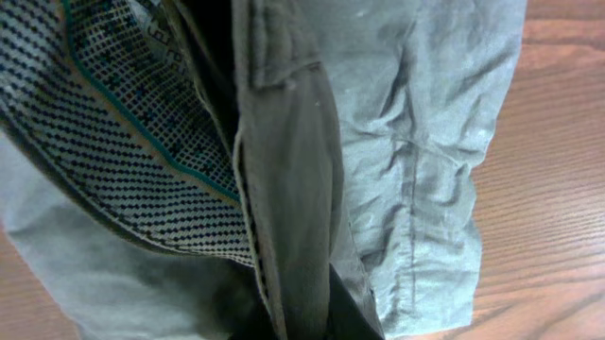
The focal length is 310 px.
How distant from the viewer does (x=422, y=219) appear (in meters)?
0.20

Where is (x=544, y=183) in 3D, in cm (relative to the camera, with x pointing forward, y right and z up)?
(22.4, 17.7, -1.0)

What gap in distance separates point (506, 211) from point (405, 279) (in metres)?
0.09

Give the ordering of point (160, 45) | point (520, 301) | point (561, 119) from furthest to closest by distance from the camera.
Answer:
point (520, 301) > point (561, 119) > point (160, 45)

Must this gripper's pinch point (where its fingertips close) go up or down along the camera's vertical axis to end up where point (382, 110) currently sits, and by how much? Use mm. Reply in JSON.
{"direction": "up", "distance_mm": 70}

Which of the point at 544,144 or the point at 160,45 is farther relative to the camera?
the point at 544,144

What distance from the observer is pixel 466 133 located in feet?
0.64

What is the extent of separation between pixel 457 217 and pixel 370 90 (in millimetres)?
101

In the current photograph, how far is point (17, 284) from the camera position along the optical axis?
7.51 inches

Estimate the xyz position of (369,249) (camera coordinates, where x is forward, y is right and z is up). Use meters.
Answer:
(0.208, 0.044, -0.053)

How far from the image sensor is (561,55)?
0.660 feet

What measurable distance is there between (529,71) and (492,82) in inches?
1.39

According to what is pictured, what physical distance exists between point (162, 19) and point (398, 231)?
7.30 inches

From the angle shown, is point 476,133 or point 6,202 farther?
point 476,133

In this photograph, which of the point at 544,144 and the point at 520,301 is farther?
the point at 520,301

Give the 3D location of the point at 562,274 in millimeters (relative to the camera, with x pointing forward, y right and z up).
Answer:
(248, 211, -85)

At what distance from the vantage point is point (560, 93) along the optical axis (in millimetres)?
208

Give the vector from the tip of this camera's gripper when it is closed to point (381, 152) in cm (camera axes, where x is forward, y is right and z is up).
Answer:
(9.7, 4.9, 4.5)

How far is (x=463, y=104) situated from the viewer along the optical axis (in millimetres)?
191

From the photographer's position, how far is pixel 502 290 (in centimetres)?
24.3

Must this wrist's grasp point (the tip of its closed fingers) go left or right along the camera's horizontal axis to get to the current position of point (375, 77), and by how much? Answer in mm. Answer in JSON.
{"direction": "right", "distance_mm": 42}

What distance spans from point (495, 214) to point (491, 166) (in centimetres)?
3.8

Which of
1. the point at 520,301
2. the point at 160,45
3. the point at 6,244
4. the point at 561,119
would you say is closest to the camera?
the point at 160,45

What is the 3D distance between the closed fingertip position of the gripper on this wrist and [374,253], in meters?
0.12

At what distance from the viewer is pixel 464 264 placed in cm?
20.6

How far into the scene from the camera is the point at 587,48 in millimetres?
202

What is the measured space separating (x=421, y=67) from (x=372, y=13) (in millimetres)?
42
